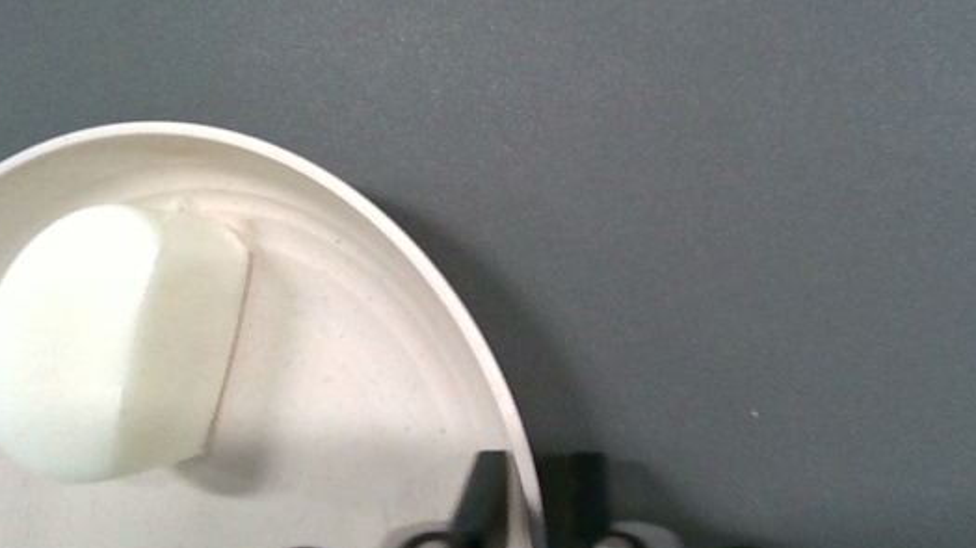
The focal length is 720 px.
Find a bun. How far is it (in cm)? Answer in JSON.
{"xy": [105, 342], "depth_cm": 14.5}
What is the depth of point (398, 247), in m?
0.153
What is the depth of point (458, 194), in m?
0.179
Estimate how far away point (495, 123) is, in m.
0.178
